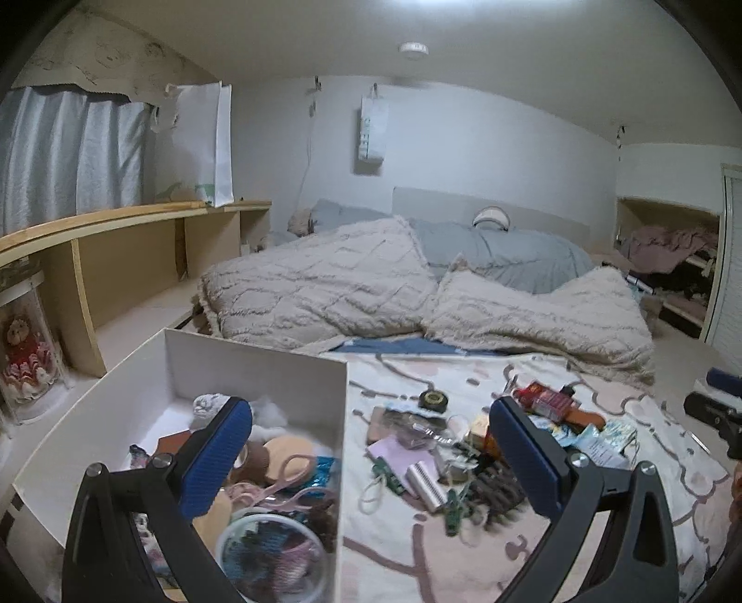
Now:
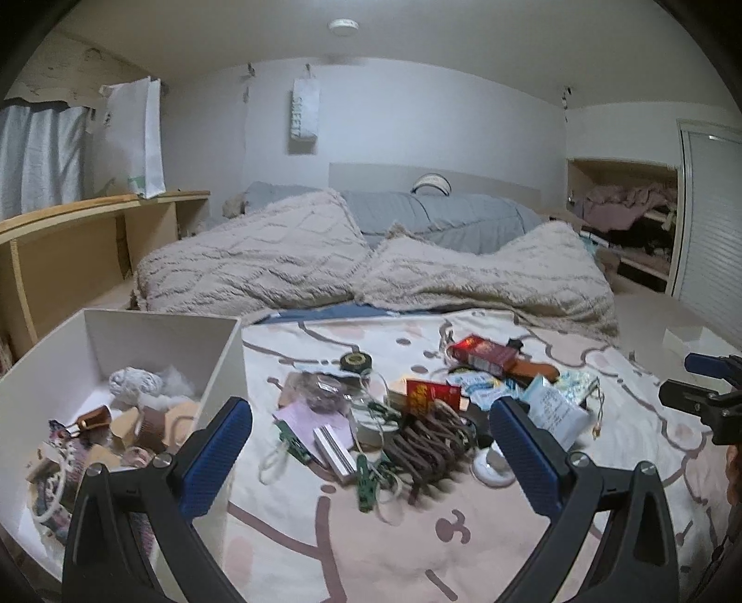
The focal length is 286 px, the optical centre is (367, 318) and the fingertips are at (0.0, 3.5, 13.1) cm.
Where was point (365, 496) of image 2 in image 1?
[453, 523]
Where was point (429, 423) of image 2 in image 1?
[504, 462]
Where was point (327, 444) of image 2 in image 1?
[420, 478]
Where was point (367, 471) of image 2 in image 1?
[456, 503]
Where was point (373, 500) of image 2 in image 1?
[458, 527]
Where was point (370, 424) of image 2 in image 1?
[456, 462]
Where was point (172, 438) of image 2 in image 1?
[282, 473]
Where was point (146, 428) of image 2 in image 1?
[252, 463]
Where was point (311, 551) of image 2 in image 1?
[408, 570]
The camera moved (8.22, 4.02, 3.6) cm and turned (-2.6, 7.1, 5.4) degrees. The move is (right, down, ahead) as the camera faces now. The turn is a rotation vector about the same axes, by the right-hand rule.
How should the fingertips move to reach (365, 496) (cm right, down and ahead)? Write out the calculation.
In image 1: (453, 523)
Lens distortion: too large to triangulate
Depth by eye ≈ 21.7 cm
Right of the camera ≈ -0.2 cm
Down from the camera ≈ 15.7 cm
Offset = (right, down, depth) - fingertips = (-0.2, 15.7, 21.7) - (0.0, 3.5, 13.1) = (-0.2, 12.2, 8.6) cm
Would the fingertips close on that exact spot? no
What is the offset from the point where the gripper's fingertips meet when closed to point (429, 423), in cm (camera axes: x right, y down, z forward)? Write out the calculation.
In image 1: (504, 462)
Lens distortion: too large to triangulate
Depth by eye ≈ 26.9 cm
Right of the camera ≈ 6.2 cm
Down from the camera ≈ 10.5 cm
Offset = (right, down, depth) - fingertips = (6.2, 10.5, 26.9) - (0.0, 3.5, 13.1) = (6.2, 7.0, 13.8) cm
Would the fingertips close on that exact spot? no
